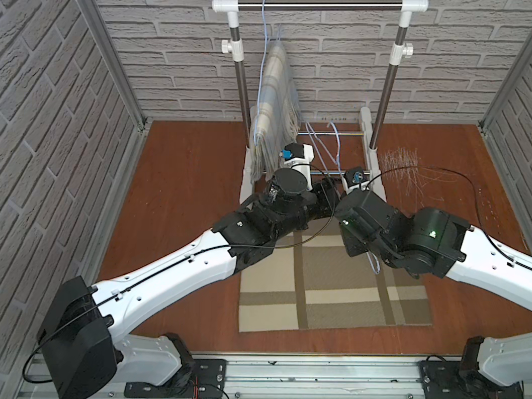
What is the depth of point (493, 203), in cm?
103.2
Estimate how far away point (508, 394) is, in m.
0.736
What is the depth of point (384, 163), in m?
1.127
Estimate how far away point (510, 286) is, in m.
0.434
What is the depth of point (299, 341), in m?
0.809
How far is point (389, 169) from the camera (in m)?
1.113
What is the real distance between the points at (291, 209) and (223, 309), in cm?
42.4
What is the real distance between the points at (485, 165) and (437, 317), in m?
0.531
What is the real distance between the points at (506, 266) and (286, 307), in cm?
53.2
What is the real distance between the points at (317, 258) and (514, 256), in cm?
52.9
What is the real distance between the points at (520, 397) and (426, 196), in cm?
49.4
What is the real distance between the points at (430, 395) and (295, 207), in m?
0.517
